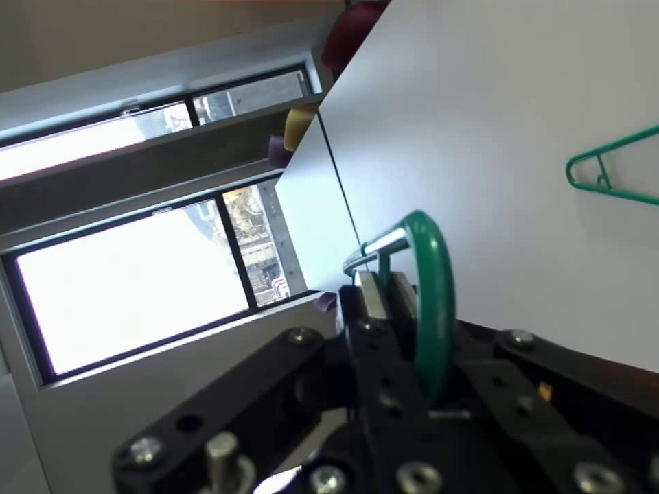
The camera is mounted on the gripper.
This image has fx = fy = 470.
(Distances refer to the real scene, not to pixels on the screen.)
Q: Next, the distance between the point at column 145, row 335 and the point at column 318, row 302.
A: 4.9 feet.
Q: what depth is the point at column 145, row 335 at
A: 11.4 feet.
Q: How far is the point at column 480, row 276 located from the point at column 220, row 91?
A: 10.1 feet.
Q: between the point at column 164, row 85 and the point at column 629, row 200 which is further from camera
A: The point at column 164, row 85.
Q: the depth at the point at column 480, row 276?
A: 3.4 feet.
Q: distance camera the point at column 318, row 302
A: 9.3 feet.
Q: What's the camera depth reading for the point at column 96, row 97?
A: 10.0 feet.
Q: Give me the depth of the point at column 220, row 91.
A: 11.8 feet.
